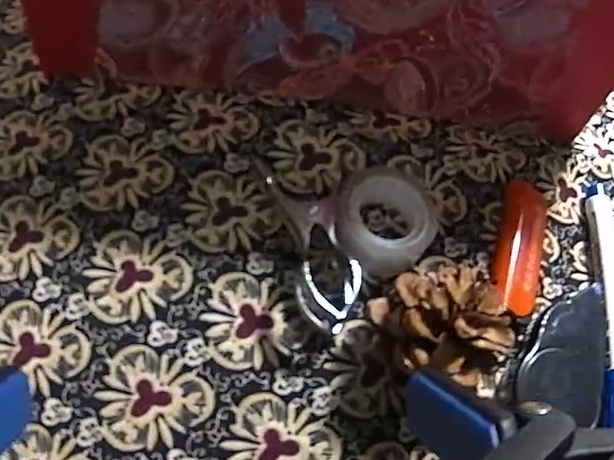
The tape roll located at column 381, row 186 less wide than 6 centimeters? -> Yes
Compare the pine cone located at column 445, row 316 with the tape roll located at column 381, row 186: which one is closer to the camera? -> Looks like the pine cone.
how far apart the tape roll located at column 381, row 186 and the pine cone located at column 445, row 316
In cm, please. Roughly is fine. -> 7 centimeters
